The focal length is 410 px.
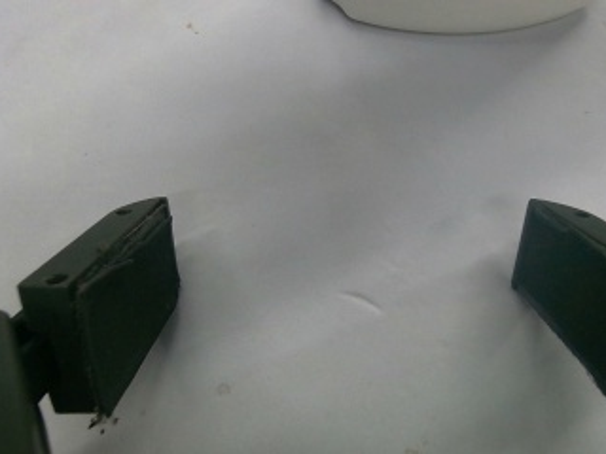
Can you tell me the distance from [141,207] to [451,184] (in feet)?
0.261

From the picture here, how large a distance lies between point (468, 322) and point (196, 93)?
101 millimetres

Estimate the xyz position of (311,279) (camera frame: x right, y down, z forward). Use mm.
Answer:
(2, 13, 103)

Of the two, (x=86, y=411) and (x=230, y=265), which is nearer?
(x=86, y=411)

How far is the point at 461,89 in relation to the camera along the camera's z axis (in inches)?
4.96

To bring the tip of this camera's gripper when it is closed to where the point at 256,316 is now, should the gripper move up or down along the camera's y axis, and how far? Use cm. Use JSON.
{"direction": "down", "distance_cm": 2.0}

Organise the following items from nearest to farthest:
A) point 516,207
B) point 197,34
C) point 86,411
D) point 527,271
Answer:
point 86,411 → point 527,271 → point 516,207 → point 197,34

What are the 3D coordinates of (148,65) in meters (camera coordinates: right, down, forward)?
(-0.049, -0.051, 0.132)

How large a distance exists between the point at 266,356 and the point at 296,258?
2.5 centimetres

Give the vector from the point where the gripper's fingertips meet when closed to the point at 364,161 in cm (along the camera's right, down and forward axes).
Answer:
(0.3, -2.1, 0.5)

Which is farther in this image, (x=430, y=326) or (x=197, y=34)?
(x=197, y=34)

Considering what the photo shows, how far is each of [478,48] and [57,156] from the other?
0.440 feet

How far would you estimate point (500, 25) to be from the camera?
5.41 inches

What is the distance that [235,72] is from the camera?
130 millimetres

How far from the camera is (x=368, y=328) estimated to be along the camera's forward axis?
9.8 centimetres

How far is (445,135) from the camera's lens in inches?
4.69

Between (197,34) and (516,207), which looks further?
(197,34)

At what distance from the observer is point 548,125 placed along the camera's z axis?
0.395 ft

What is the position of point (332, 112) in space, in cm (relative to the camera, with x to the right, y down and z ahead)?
(0.9, -3.4, 12.3)

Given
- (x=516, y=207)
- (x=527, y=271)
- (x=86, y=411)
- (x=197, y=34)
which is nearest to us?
(x=86, y=411)

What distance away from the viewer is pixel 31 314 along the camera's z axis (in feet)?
0.205

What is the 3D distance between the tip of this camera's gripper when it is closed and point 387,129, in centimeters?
3.4

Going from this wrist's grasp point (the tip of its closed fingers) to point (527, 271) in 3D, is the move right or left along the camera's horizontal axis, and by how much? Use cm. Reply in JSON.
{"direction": "right", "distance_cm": 3.5}

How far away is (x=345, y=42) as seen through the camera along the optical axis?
13.4 cm

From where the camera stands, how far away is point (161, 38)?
0.136m

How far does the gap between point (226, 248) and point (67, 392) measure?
0.049m
